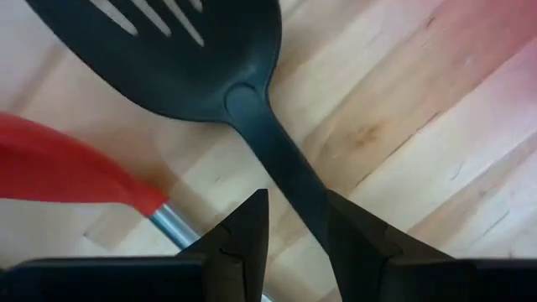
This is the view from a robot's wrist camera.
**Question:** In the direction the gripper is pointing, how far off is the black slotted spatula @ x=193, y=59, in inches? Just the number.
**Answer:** 0.8

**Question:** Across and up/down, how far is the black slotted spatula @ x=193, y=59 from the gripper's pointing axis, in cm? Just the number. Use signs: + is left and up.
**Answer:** 4.2, 5.4

